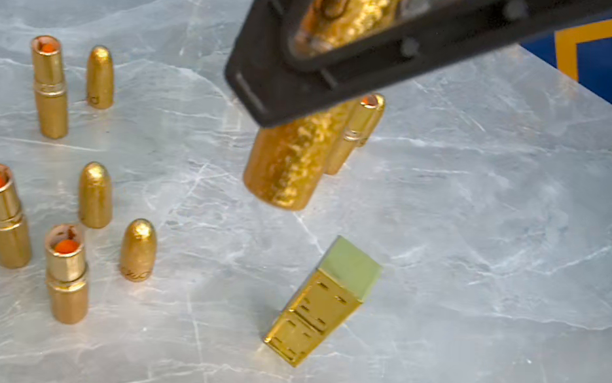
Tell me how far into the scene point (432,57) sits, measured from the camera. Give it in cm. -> Somewhere near 8.4 centimetres.
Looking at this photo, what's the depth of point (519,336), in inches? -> Estimated at 12.4 inches.
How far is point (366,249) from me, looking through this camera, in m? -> 0.311 metres from the camera.
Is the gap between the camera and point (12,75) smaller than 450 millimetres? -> Yes
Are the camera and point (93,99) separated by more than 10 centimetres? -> Yes
